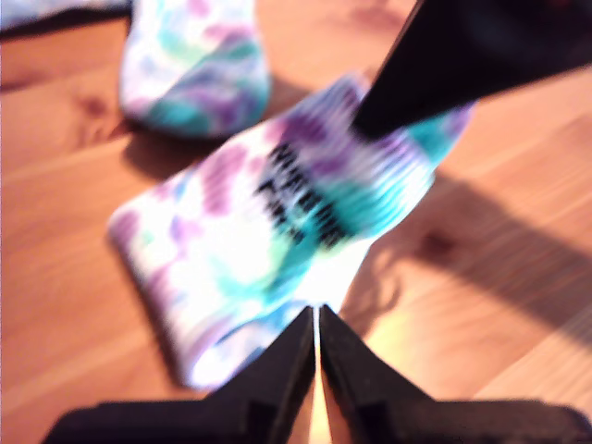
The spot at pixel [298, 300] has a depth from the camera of 18 cm.
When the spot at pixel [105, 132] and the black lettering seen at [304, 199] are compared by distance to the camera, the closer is the black lettering seen at [304, 199].
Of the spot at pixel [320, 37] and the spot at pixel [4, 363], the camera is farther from the spot at pixel [320, 37].
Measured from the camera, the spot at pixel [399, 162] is 17 cm away.
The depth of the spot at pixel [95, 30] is 24 cm.
